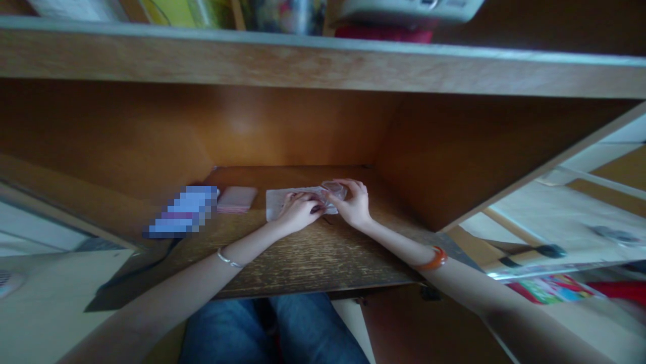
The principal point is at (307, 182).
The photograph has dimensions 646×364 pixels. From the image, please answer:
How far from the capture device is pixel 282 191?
452mm

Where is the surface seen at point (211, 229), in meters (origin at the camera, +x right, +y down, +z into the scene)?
(-0.195, 0.125, 0.326)

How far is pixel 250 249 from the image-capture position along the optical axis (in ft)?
0.859

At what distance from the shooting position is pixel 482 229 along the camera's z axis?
0.447 metres

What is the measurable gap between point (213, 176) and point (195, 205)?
0.188 meters

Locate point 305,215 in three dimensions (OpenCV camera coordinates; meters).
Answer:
(-0.005, 0.087, 0.327)

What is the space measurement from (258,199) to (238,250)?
0.184 metres

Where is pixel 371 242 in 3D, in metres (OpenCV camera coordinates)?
(0.125, 0.156, 0.318)

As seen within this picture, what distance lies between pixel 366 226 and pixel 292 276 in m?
0.165

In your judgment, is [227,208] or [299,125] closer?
[227,208]

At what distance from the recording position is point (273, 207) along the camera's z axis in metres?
0.394

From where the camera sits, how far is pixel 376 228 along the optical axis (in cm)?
28.3

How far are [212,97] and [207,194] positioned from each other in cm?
30.2

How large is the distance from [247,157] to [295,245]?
38.7cm

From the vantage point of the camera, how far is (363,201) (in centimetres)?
30.5

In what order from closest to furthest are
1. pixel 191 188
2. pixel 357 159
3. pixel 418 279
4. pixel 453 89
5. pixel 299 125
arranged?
pixel 453 89 < pixel 418 279 < pixel 191 188 < pixel 299 125 < pixel 357 159

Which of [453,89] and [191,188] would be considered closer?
[453,89]

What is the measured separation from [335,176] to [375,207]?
0.170m

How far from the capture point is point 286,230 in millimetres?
303

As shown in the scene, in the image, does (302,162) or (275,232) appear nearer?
(275,232)

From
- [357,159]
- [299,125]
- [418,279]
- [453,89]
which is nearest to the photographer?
[453,89]

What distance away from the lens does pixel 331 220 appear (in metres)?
0.363

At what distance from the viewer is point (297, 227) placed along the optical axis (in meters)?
0.314
